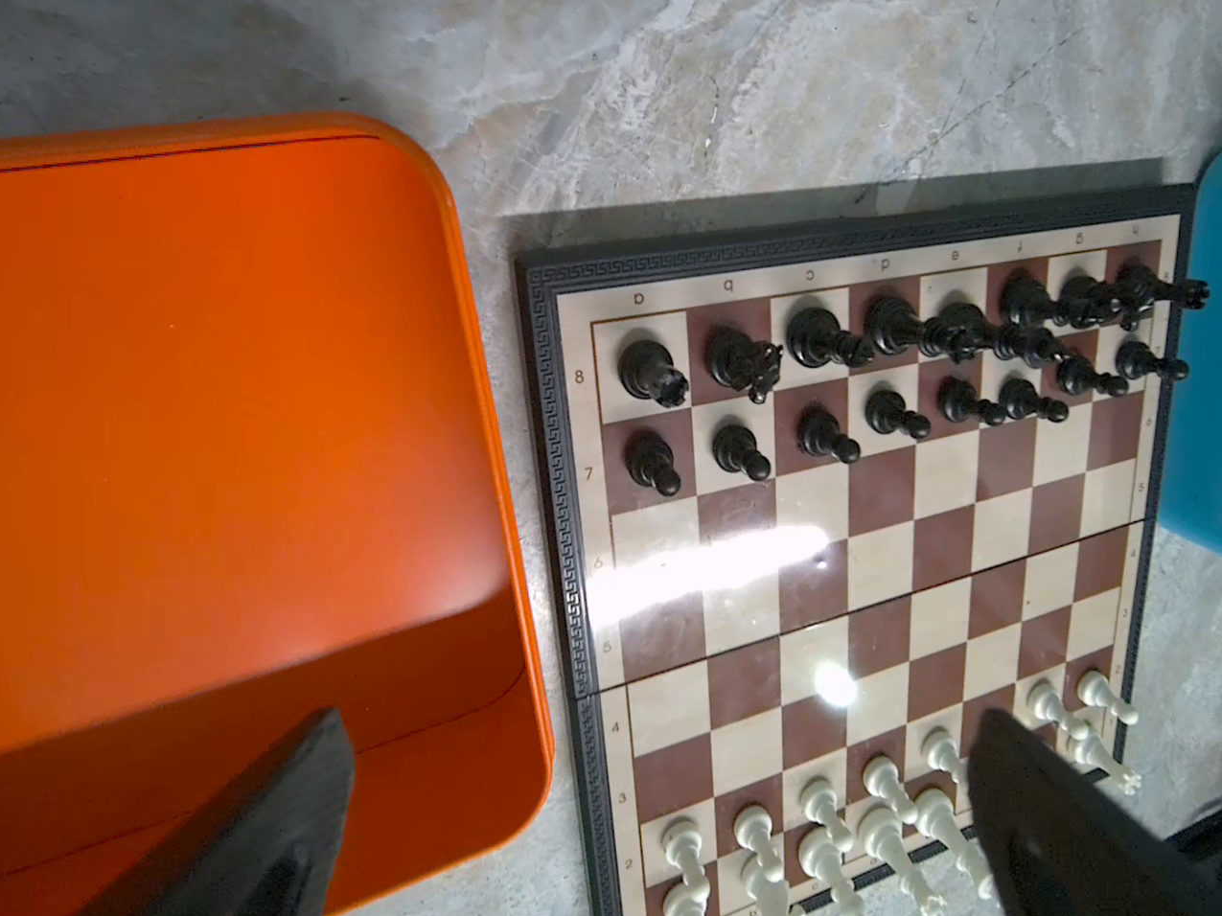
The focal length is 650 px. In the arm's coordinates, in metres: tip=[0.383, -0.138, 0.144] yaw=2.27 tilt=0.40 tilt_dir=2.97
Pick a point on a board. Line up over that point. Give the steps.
Board: at (801, 618)
Going straight down, the gripper lands at: (532, 451)
Offset right in the picture ≈ 0.101 m
Offset up in the picture ≈ -0.074 m
Picture right, in the arm's axes = (cos(yaw), sin(yaw)) = (cos(2.27), sin(2.27)) = (-0.644, 0.765)
Picture up, in the arm's axes = (-sin(yaw), cos(yaw)) = (-0.765, -0.644)
Move = offset right * picture right + offset up * picture up = 0.101 * (-0.644, 0.765) + (-0.074) * (-0.765, -0.644) = (-0.008, 0.125) m
New position = tip + move = (0.383, -0.138) + (-0.008, 0.125) = (0.375, -0.013) m
Length of the move = sqrt((-0.008)^2 + 0.125^2) = 0.125 m
Lined up to begin with (within 0.02 m)? 0.125 >= 0.02, so no
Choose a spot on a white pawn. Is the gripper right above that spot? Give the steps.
White pawn: at (878, 829)
Going straight down, the gripper lands at: (532, 451)
Offset right in the picture ≈ 0.144 m
Offset up in the picture ≈ -0.176 m
Picture right, in the arm's axes = (cos(yaw), sin(yaw)) = (cos(2.27), sin(2.27)) = (-0.644, 0.765)
Picture up, in the arm's axes = (-sin(yaw), cos(yaw)) = (-0.765, -0.644)
Move = offset right * picture right + offset up * picture up = 0.144 * (-0.644, 0.765) + (-0.176) * (-0.765, -0.644) = (0.042, 0.224) m
New position = tip + move = (0.383, -0.138) + (0.042, 0.224) = (0.425, 0.086) m
Length of the move = sqrt(0.042^2 + 0.224^2) = 0.228 m
Lined up (within 0.02 m)? 0.228 >= 0.02, so no
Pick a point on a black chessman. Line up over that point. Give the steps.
Black chessman: at (648, 374)
Going straight down, the gripper lands at: (532, 451)
Offset right in the picture ≈ 0.032 m
Offset up in the picture ≈ 0.028 m
Picture right, in the arm's axes = (cos(yaw), sin(yaw)) = (cos(2.27), sin(2.27)) = (-0.644, 0.765)
Picture up, in the arm's axes = (-sin(yaw), cos(yaw)) = (-0.765, -0.644)
Move = offset right * picture right + offset up * picture up = 0.032 * (-0.644, 0.765) + 0.028 * (-0.765, -0.644) = (-0.042, 0.006) m
New position = tip + move = (0.383, -0.138) + (-0.042, 0.006) = (0.341, -0.132) m
Length of the move = sqrt((-0.042)^2 + 0.006^2) = 0.042 m
Lined up to begin with (within 0.02 m)? 0.042 >= 0.02, so no
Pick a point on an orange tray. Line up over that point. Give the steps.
Orange tray: at (130, 493)
Going straight down, the gripper lands at: (532, 451)
Offset right in the picture ≈ -0.111 m
Offset up in the picture ≈ -0.001 m
Picture right, in the arm's axes = (cos(yaw), sin(yaw)) = (cos(2.27), sin(2.27)) = (-0.644, 0.765)
Picture up, in the arm's axes = (-sin(yaw), cos(yaw)) = (-0.765, -0.644)
Move = offset right * picture right + offset up * picture up = -0.111 * (-0.644, 0.765) + (-0.001) * (-0.765, -0.644) = (0.072, -0.084) m
New position = tip + move = (0.383, -0.138) + (0.072, -0.084) = (0.455, -0.222) m
Length of the move = sqrt(0.072^2 + (-0.084)^2) = 0.111 m
Lined up to begin with (within 0.02 m)? 0.111 >= 0.02, so no
